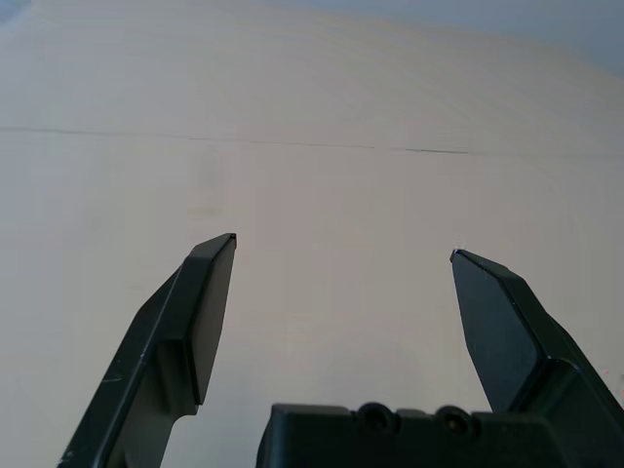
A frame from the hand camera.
Q1. Tell me how far into the scene the spot at pixel <532, 399> sits, measured from the camera. In centimetres, please. Roughly is fine. Just the number.
A1. 8

Q2. Tell me which of the spot at pixel <455, 448> and the spot at pixel <454, 397> sits nearer to the lens.
A2. spot at pixel <455, 448>

Q3. What's the camera's distance to the spot at pixel <150, 342>, in centimetres? Roughly is fine. Just the number.
A3. 8

Q4. Is the spot at pixel <120, 411> less than 10 centimeters away from where the picture was taken? Yes or no?
A4. Yes.

Q5. distance from the spot at pixel <454, 397> to the spot at pixel <120, 411>, in centimetres? Roughly is fine. Just the number.
A5. 19

